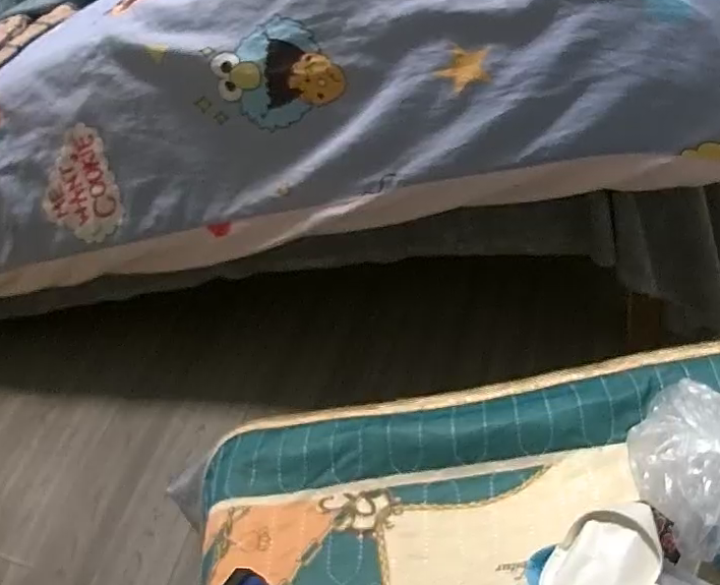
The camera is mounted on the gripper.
### What's the depth to the white mask seen at (x=609, y=568)?
21.2 centimeters

### Depth to the spot at (x=468, y=132), please.
53.0 centimeters

### Tell me how far it is between the spot at (x=690, y=154) and the white mask seen at (x=609, y=568).
35.0 centimeters

### The spot at (x=690, y=154) is how far from the camera?
43.2 centimeters

### The spot at (x=179, y=568) — depth?
63.0 centimeters

### Tell which is farther away: the spot at (x=706, y=174) or the spot at (x=70, y=33).
the spot at (x=70, y=33)

### Is the spot at (x=119, y=267) farther from the camera than the spot at (x=594, y=57)?
yep

